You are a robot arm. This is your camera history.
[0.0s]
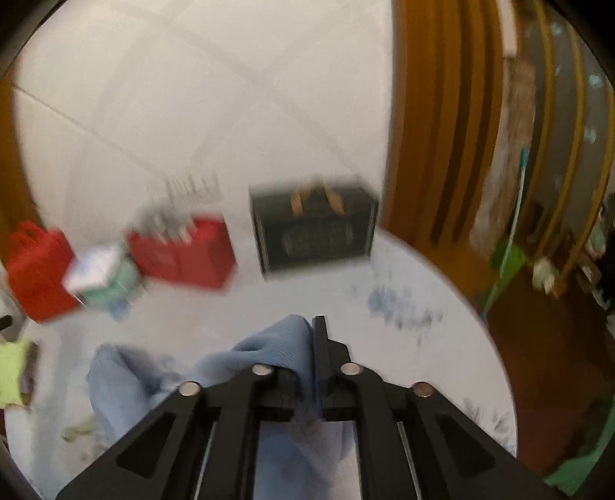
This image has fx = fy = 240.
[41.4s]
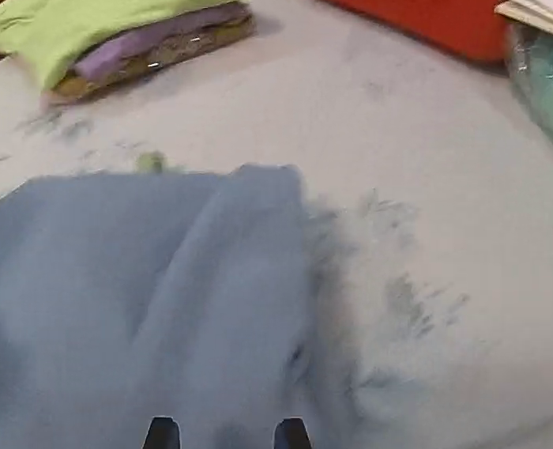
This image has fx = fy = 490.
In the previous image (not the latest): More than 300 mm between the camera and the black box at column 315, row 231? Yes
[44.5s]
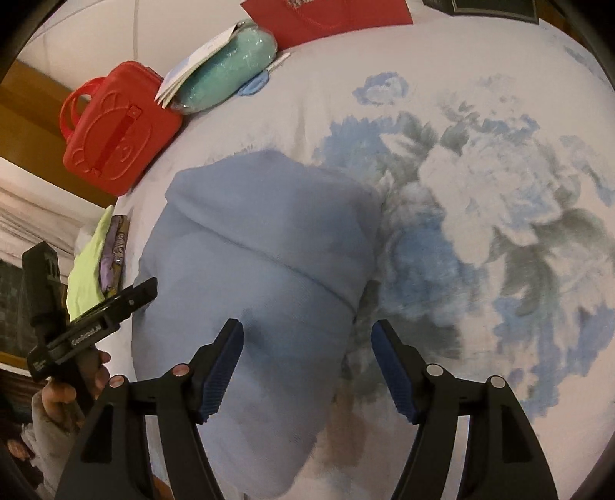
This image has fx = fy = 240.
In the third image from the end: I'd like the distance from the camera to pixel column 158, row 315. 472 mm
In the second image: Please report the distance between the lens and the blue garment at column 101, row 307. 205 mm
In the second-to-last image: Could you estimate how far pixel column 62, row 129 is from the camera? 399 mm
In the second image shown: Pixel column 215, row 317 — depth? 200 mm
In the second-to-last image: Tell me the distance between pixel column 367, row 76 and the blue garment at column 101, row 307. 298 mm
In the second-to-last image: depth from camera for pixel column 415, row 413 198 mm
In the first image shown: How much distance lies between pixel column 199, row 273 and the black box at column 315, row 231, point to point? 279 mm
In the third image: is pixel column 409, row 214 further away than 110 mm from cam Yes
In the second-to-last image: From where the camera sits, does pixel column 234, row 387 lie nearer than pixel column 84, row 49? Yes
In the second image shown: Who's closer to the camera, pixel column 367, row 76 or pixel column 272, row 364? Pixel column 272, row 364
